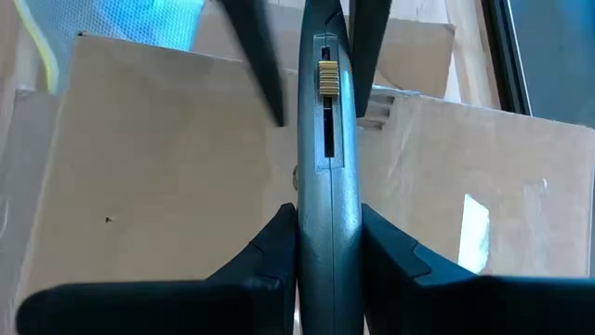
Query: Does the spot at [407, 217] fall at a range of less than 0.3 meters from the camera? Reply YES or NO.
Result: YES
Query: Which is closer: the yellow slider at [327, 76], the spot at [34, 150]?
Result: The yellow slider at [327, 76]
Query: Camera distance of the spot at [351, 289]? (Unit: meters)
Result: 0.077 meters
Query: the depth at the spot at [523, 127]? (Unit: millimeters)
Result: 176 millimeters
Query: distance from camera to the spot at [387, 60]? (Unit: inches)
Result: 14.6 inches
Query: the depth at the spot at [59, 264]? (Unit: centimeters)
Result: 14.7 centimeters
